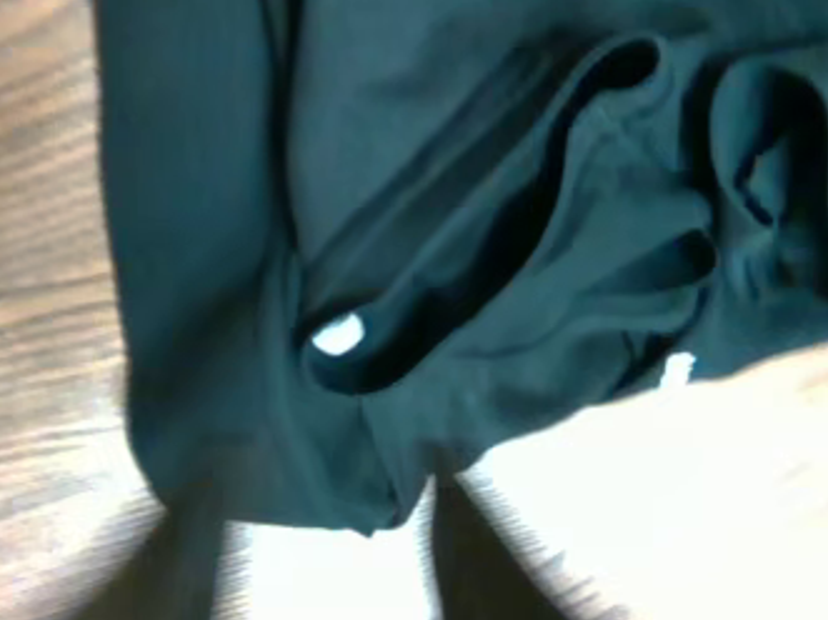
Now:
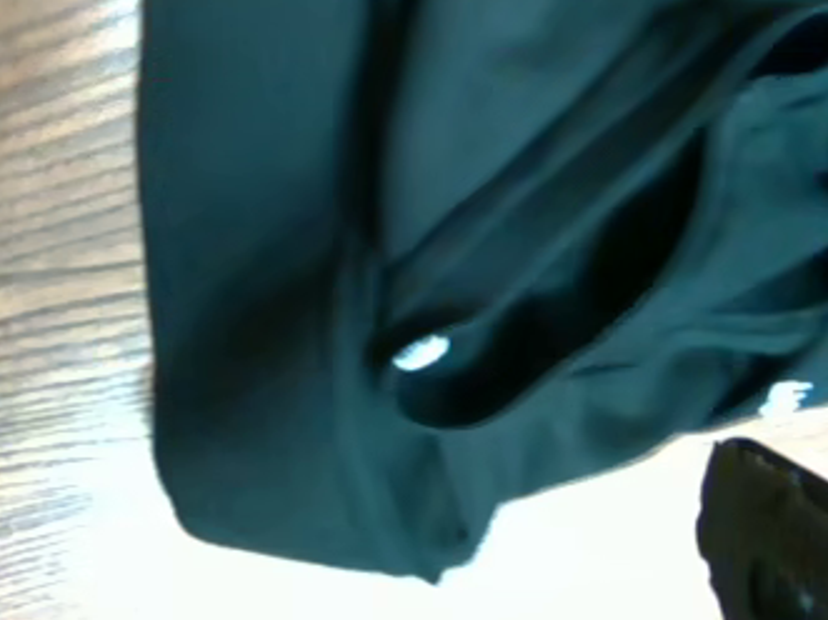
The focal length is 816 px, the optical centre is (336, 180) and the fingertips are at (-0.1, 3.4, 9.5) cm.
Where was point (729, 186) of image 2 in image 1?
[584, 185]
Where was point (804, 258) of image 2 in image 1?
[664, 244]
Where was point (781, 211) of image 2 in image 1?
[638, 204]
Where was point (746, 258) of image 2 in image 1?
[609, 245]
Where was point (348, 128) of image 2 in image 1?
[265, 155]
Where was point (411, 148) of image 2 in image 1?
[307, 169]
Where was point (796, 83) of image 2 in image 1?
[628, 96]
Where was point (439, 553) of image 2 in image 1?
[368, 508]
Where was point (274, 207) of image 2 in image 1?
[216, 224]
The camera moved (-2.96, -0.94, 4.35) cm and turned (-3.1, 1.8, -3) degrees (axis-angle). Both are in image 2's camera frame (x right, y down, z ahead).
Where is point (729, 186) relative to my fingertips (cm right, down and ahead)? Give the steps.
In image 1: (584, 185)
Lens distortion: small
Without the rotation = (584, 185) rotated by (3.1, -1.8, 3) degrees = (557, 153)
Parallax in x = 557 − 729 = -172 px
Pixels from centre = 557 − 336 = 221 px
Depth = (focal length × move right − pixels from centre × move ahead) ÷ parallax = (816 × (-2.96) − 221 × 4.35) ÷ (-172) = (-2415.36 − 961.35) ÷ (-172) = -3376.71 ÷ (-172) = 19.6 cm
Right of the camera = (x − centre x) × depth ÷ focal length = (729 − 336) × 19.6 ÷ 816 = 9.4 cm
Down from the camera = (y − centre y) × depth ÷ focal length = (186 − 180) × 19.6 ÷ 816 = 0.1 cm
From the fingertips = (right, down, depth) − fingertips = (9.4, 0.1, 19.6) − (-0.1, 3.4, 9.5) = (9.5, -3.3, 10.1) cm
Would the fingertips close on that exact spot? no
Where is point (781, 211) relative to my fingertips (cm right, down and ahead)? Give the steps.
In image 1: (638, 204)
Lens distortion: small
Without the rotation = (638, 204) rotated by (3.1, -1.8, 3) degrees = (609, 175)
Parallax in x = 609 − 781 = -172 px
Pixels from centre = 609 − 336 = 273 px
Depth = (focal length × move right − pixels from centre × move ahead) ÷ parallax = (816 × (-2.96) − 273 × 4.35) ÷ (-172) = (-2415.36 − 1187.55) ÷ (-172) = -3602.91 ÷ (-172) = 20.9 cm
Right of the camera = (x − centre x) × depth ÷ focal length = (781 − 336) × 20.9 ÷ 816 = 11.4 cm
Down from the camera = (y − centre y) × depth ÷ focal length = (211 − 180) × 20.9 ÷ 816 = 0.8 cm
From the fingertips = (right, down, depth) − fingertips = (11.4, 0.8, 20.9) − (-0.1, 3.4, 9.5) = (11.5, -2.6, 11.4) cm
Would the fingertips close on that exact spot? no
